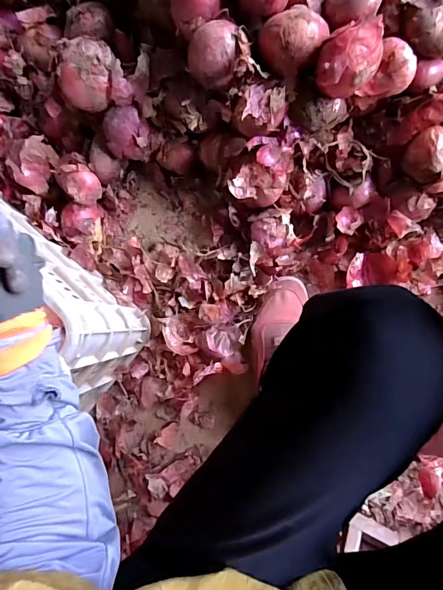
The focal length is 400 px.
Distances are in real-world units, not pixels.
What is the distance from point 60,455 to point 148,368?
0.375 metres

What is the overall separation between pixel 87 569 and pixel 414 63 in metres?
0.682

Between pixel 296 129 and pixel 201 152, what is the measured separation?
0.168 metres

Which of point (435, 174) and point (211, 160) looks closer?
point (435, 174)

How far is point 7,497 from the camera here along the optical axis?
1.012 feet

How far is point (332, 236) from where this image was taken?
2.211 ft

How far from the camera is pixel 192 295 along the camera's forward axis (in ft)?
2.277

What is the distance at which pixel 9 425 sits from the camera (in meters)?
0.310

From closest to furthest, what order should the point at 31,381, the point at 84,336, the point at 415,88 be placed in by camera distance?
the point at 31,381, the point at 84,336, the point at 415,88

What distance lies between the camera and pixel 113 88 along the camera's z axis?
597 millimetres

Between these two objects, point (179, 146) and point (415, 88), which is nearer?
point (415, 88)

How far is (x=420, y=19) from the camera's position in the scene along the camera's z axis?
52.6 centimetres

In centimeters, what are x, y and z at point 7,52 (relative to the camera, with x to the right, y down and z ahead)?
(-38.3, -43.4, 71.1)

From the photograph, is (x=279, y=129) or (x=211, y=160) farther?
(x=211, y=160)

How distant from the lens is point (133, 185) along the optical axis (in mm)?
742

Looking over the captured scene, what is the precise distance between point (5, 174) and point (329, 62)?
0.577 metres

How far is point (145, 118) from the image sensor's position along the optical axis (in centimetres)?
62.9

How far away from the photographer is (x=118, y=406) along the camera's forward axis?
0.717 meters

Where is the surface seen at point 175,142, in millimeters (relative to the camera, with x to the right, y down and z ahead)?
(-78, -258, 672)

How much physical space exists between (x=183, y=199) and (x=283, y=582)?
1.930 feet

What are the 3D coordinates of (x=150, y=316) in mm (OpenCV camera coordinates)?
(-129, 39, 719)

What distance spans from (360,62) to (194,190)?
338 mm

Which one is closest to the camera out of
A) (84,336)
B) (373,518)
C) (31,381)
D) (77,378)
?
(31,381)
